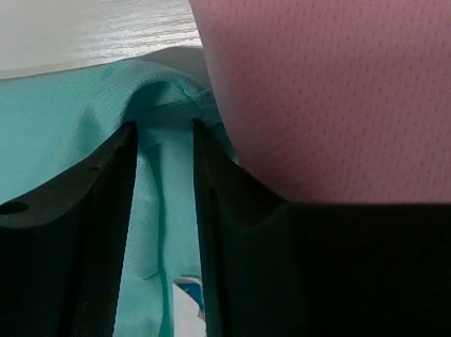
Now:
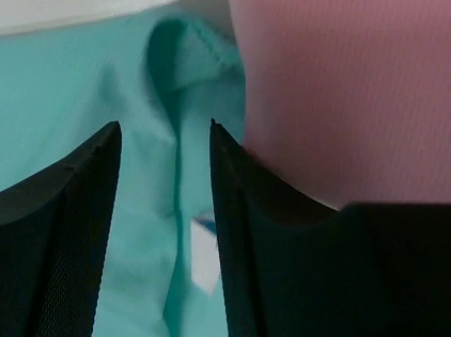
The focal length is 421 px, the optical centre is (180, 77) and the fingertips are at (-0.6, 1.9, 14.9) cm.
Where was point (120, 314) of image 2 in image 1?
out of view
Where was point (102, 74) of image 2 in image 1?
[81, 124]
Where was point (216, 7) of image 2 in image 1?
[190, 64]
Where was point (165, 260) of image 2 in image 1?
[150, 322]
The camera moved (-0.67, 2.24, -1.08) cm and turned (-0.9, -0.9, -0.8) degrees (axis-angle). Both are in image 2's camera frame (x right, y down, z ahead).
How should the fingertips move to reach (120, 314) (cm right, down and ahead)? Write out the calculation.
Same point in image 1: out of view, so can't triangulate
Estimated depth ≈ 21.6 cm
Right of the camera = (x − centre x) × depth / focal length = (120 − 180) × 21.6 / 421 = -3.1 cm
Down from the camera = (y − centre y) × depth / focal length = (314 − 77) × 21.6 / 421 = 12.2 cm
From the fingertips = (right, down, depth) − fingertips = (-3.1, 12.2, 21.6) − (-0.6, 1.9, 14.9) = (-2.5, 10.3, 6.7) cm
Between the fingers? no
